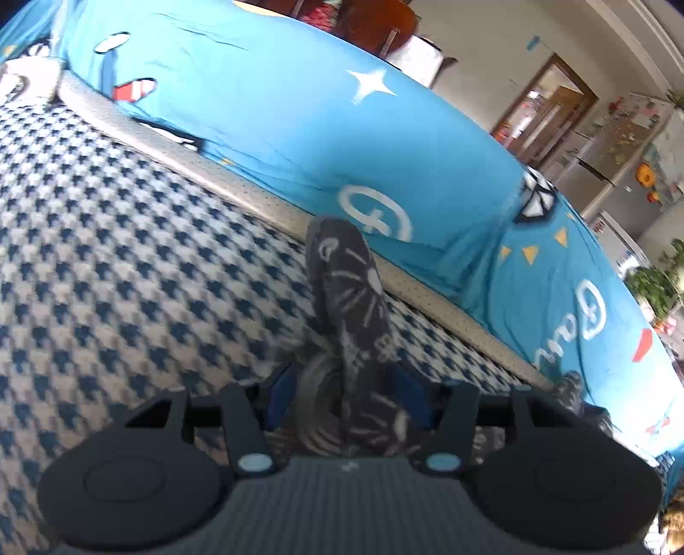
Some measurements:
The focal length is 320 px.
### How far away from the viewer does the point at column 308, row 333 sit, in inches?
Estimated at 9 in.

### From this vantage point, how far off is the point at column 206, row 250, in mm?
Around 226 mm.

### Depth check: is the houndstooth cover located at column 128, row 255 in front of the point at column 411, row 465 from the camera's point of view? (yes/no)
No

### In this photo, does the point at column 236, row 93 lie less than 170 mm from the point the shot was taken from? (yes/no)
No

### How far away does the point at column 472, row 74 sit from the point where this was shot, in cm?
Depth: 288 cm.

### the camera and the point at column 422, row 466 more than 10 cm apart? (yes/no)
No

